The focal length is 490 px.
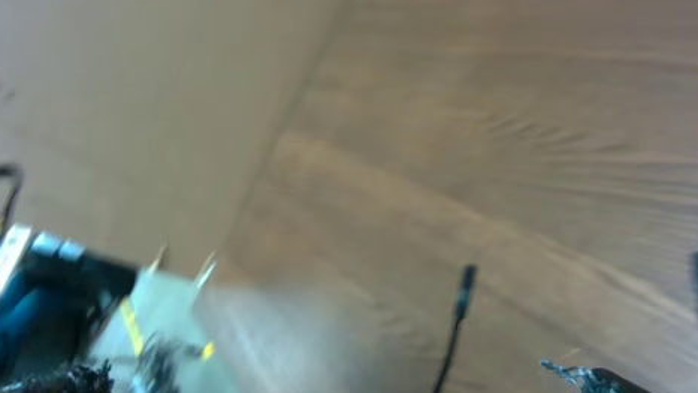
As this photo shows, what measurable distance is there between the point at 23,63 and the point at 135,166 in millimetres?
228

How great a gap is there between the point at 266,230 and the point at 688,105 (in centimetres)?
66.3

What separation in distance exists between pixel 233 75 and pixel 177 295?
7.497 feet

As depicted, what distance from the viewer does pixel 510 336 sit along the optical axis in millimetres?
493

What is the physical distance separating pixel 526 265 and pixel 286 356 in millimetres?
397

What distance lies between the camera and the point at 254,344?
2.608 feet

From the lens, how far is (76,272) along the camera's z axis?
3397 millimetres

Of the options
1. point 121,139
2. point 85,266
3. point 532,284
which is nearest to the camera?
point 532,284

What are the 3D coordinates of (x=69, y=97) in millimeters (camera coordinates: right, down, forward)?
(-452, -159, 782)

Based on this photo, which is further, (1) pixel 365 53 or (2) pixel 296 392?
(1) pixel 365 53

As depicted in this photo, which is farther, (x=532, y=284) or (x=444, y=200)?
(x=444, y=200)

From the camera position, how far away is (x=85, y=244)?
856mm

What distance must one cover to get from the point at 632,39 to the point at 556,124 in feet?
0.378

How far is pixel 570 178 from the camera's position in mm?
514

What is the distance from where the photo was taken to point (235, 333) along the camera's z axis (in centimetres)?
84.5

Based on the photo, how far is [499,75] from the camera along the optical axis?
0.641 m

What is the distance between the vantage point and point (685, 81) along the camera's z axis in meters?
0.469

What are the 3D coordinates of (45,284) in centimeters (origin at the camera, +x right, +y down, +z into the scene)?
(-209.7, 61.0, 329.5)

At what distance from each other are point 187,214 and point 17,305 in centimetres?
297.4

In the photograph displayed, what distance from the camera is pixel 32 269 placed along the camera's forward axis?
3.221 metres

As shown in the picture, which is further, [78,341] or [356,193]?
[78,341]

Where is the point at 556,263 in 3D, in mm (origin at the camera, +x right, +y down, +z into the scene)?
(210, 68, 489)

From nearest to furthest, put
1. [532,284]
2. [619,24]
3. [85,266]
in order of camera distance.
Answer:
[532,284]
[619,24]
[85,266]
